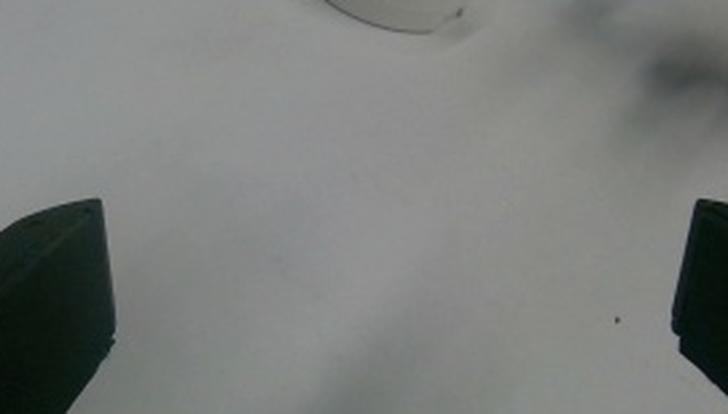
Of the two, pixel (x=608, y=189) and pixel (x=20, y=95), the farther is pixel (x=608, y=189).
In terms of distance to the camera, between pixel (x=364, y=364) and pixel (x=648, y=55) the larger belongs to pixel (x=648, y=55).
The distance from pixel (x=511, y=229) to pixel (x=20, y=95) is 20 cm.
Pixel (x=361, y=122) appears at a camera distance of 26 cm.
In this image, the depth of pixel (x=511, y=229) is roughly 24 cm.
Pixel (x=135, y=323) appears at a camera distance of 18 cm.
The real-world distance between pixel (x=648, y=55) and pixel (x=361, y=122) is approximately 22 cm.
